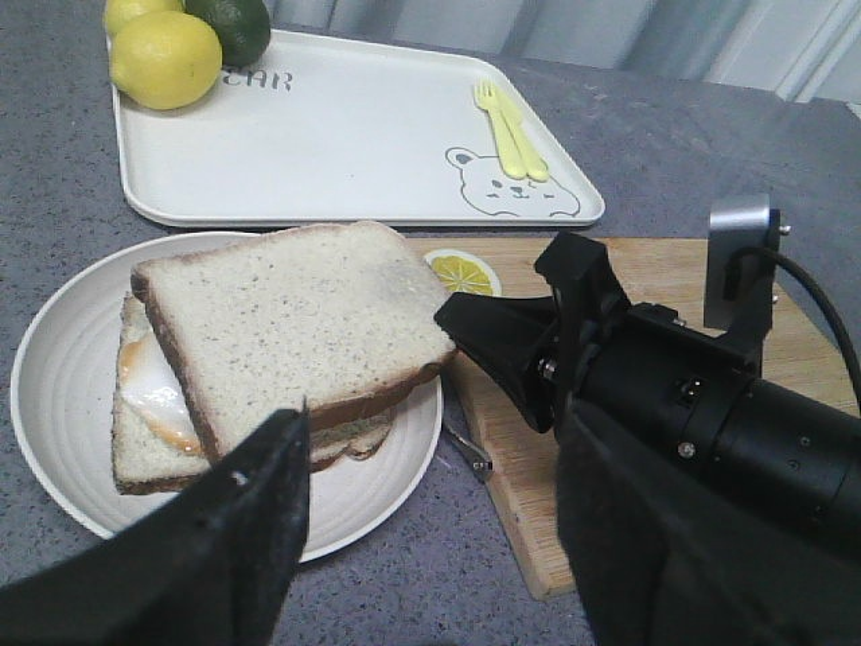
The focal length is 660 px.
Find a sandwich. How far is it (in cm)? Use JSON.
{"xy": [306, 316], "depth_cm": 31.5}
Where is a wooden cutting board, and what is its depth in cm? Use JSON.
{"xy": [659, 269], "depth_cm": 51.4}
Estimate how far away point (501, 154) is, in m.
0.584
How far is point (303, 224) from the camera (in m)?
0.440
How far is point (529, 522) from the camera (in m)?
0.322
